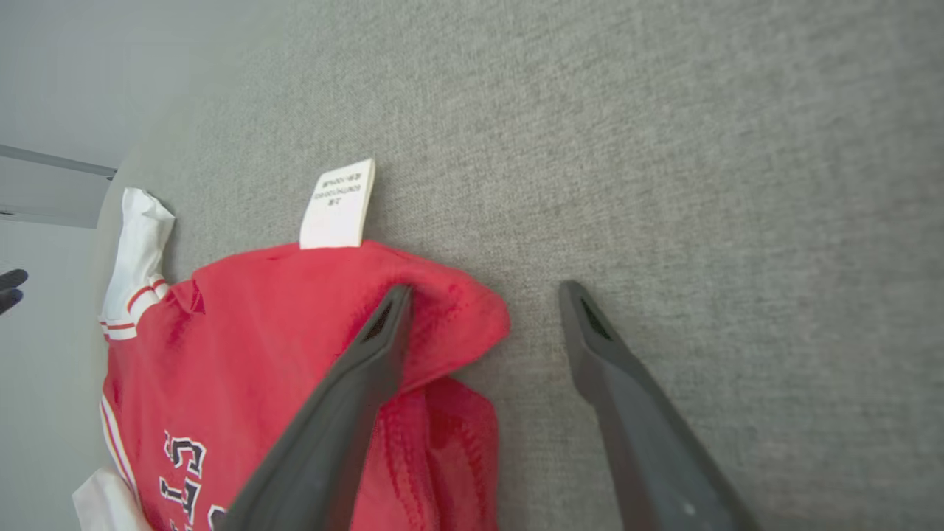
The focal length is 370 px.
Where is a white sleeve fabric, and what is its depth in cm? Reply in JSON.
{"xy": [139, 288], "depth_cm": 24.2}
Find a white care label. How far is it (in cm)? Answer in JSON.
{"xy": [335, 212], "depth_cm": 12.9}
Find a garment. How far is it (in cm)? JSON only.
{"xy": [227, 341], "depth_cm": 16.6}
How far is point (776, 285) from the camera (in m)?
0.074
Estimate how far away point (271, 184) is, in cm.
18.0
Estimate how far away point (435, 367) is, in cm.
10.3
